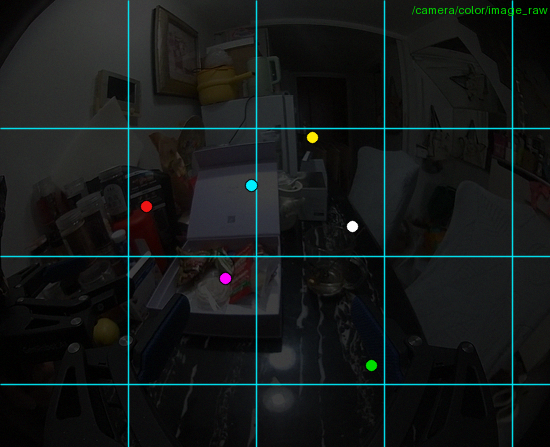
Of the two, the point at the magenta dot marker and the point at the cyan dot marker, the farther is the point at the cyan dot marker.
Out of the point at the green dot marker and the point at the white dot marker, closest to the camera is the point at the green dot marker.
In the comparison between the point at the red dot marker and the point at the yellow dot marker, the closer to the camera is the point at the red dot marker.
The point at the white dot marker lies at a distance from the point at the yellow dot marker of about 349.7 cm.
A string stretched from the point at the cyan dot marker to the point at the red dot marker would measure 27.6 cm.
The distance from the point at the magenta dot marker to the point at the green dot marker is 31.1 cm.
